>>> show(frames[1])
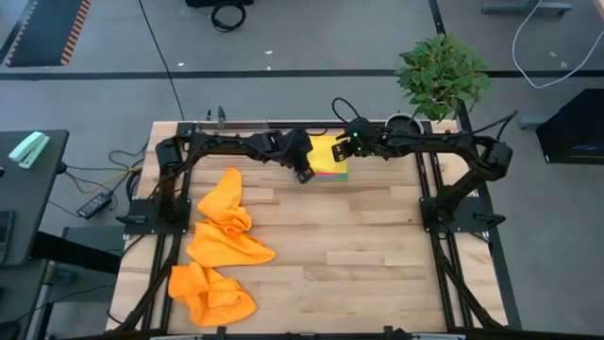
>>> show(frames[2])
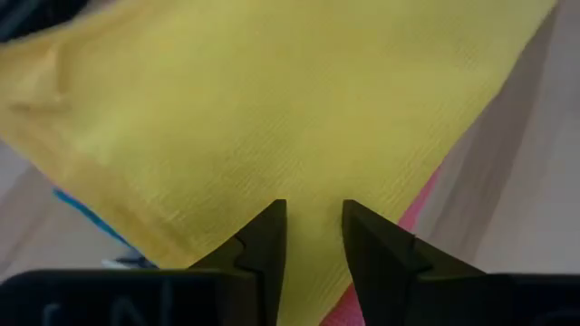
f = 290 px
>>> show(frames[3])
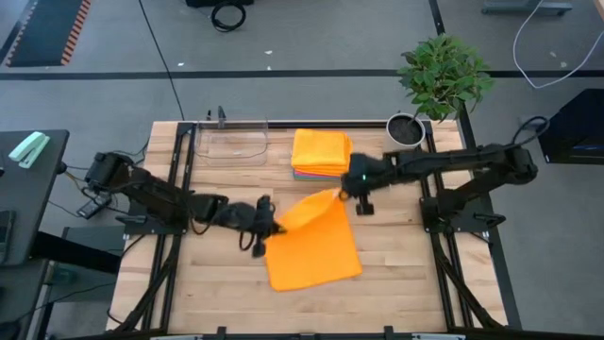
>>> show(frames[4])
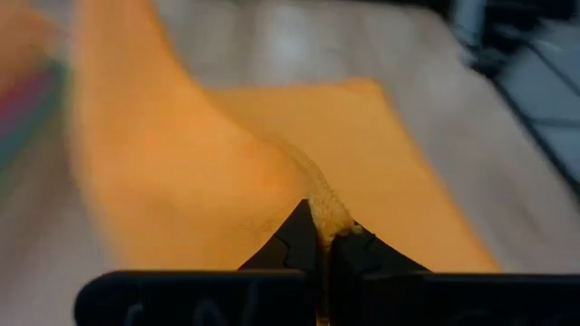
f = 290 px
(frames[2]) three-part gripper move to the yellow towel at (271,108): 0.8 inches left, then 1.4 inches up, then 1.5 inches forward
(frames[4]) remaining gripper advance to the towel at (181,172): 4.3 inches
